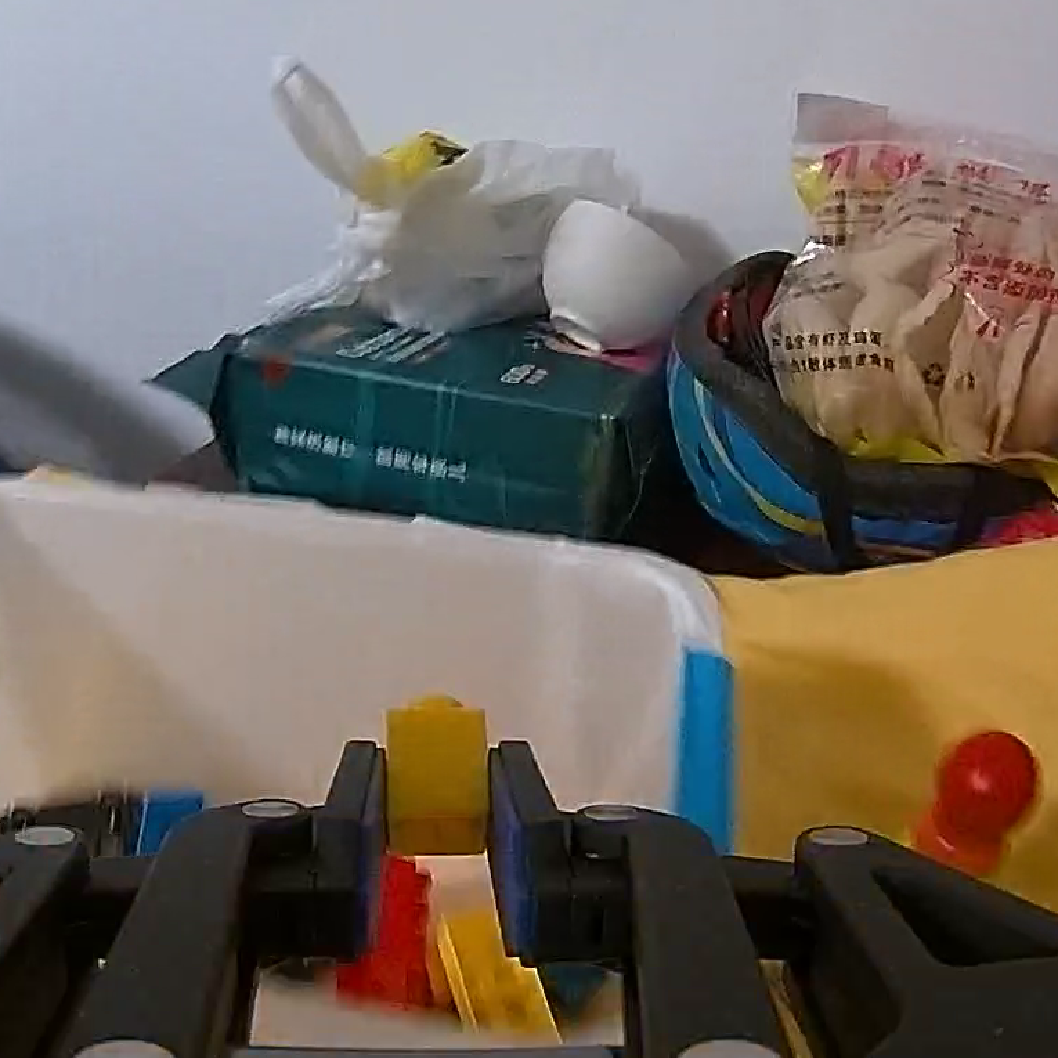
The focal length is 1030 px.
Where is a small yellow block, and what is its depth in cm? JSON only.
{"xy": [436, 769], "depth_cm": 13.2}
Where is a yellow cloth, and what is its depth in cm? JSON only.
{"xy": [932, 675], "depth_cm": 37.1}
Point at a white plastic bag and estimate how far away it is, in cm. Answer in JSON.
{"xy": [447, 217], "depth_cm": 58.0}
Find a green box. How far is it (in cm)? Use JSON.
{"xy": [447, 425], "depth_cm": 57.0}
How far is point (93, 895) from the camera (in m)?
0.09
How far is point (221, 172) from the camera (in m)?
0.78
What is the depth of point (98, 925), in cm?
8.5
